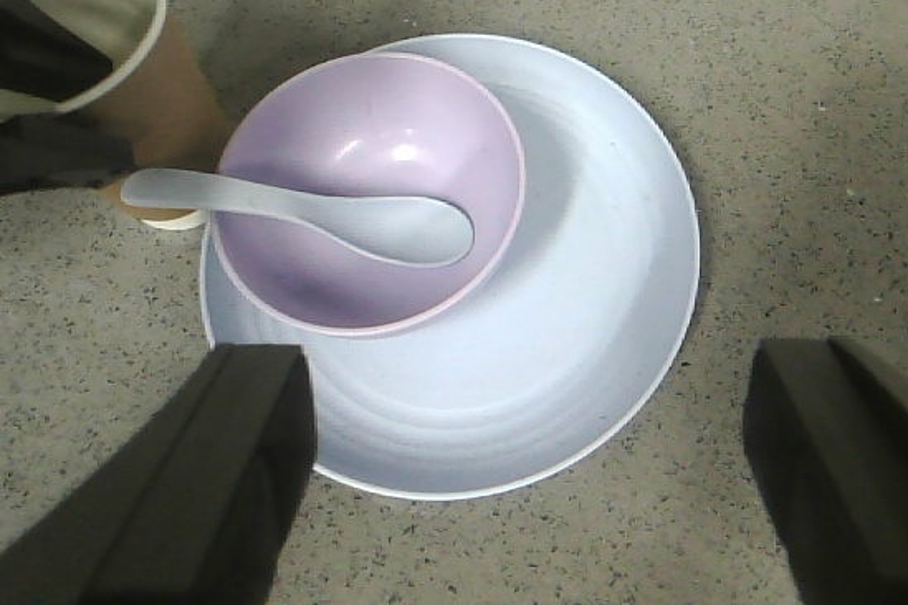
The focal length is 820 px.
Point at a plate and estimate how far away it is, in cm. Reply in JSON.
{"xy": [475, 402], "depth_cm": 36.0}
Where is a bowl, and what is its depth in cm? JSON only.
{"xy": [366, 124], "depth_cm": 39.9}
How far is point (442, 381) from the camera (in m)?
0.366
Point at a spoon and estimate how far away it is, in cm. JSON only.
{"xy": [414, 232], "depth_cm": 38.9}
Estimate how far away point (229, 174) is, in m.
0.360
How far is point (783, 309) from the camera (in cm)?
38.3
